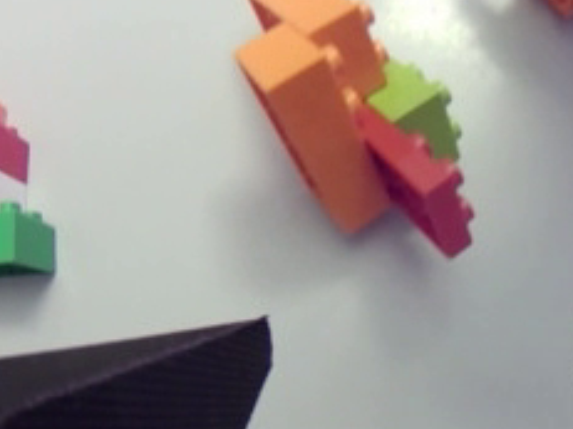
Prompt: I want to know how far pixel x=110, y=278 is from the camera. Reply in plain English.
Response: Pixel x=110, y=278 sits 21.2 centimetres from the camera.

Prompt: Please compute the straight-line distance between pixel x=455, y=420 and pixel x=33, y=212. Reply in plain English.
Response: distance from pixel x=455, y=420 to pixel x=33, y=212 is roughly 17.8 centimetres

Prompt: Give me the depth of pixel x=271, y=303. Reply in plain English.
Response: The z-distance from the camera to pixel x=271, y=303 is 20.1 centimetres.

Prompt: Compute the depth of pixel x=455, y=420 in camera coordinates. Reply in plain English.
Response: Measured from the camera, pixel x=455, y=420 is 18.3 centimetres away.

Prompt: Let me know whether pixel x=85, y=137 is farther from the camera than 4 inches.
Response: yes

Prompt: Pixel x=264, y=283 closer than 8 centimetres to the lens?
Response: no

